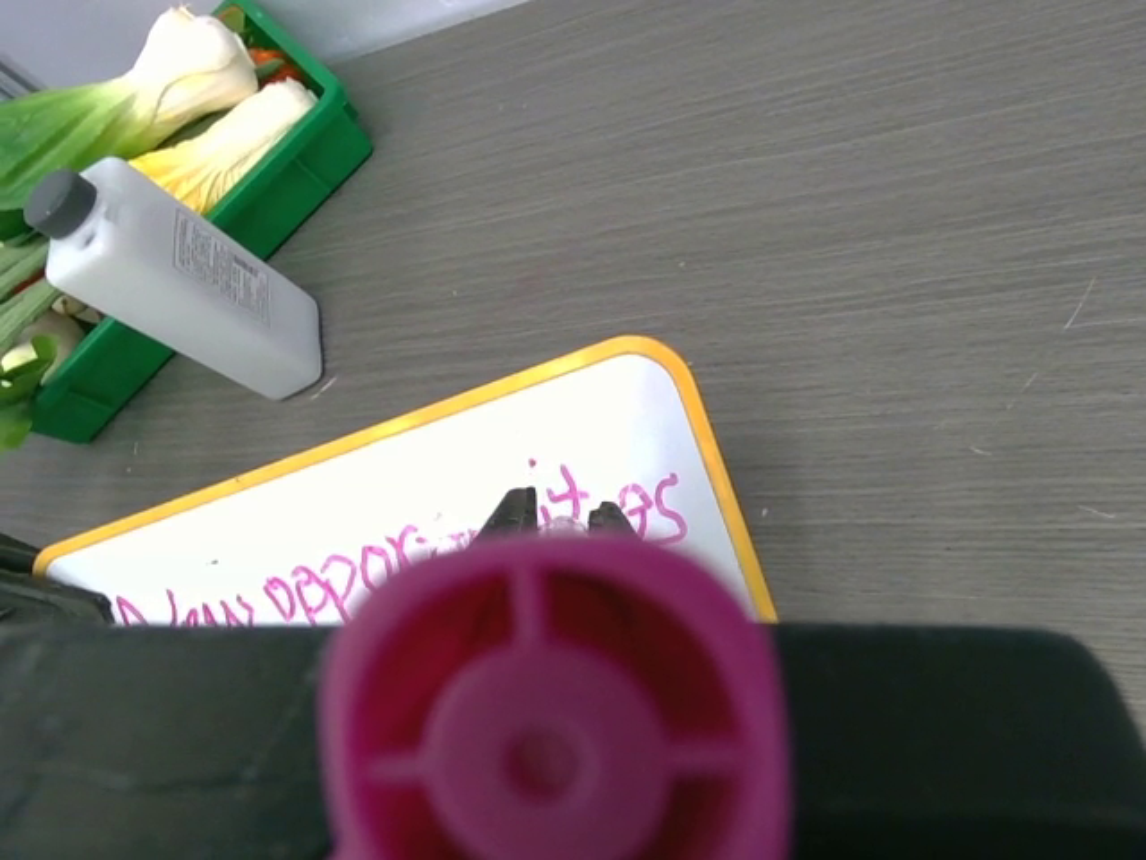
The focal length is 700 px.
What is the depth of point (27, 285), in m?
0.52
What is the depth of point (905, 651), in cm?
3.7
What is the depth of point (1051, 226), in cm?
31.9
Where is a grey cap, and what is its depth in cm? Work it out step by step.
Location: (61, 201)
Endpoints: (41, 231), (79, 174)
Apparent size = √((79 - 41)² + (231 - 174)²) = 69 px
Real size ≈ 3.4 cm
Distance = focal length · real size / apparent size = 700 · 3.4 / 69 = 34.5 cm
